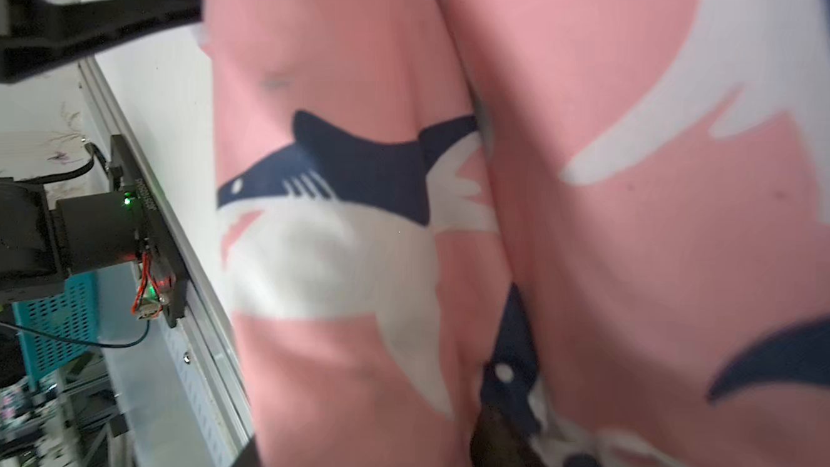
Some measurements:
How far should you strafe to line up with the garment at pixel (x=685, y=272) (inches)? Tell me briefly.
Close to 2 inches right.

I want to know how far the garment at pixel (x=685, y=272) is from the camera. Measure in inches. Tell me briefly.
Depth: 3 inches.

To center the gripper's aim on the garment at pixel (x=685, y=272), which vertical direction in the camera picture? Tell me briefly.
Head up to aim at the garment at pixel (x=685, y=272).

